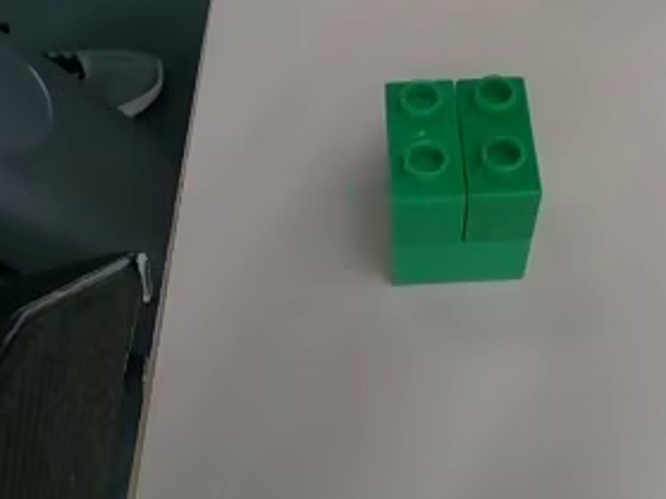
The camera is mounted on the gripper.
How far away from the viewer does the green cube at column 452, row 180 sit, in mm? Format: JSON

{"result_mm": 185}

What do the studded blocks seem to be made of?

Plastic

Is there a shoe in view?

Yes, at the upper left

distance the green cube at column 452, row 180 and pixel column 597, row 364
Use mm. Format: JSON

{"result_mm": 54}

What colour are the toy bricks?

Green

Depth of pixel column 220, row 337 from the viewer, in mm? Format: JSON

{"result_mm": 209}

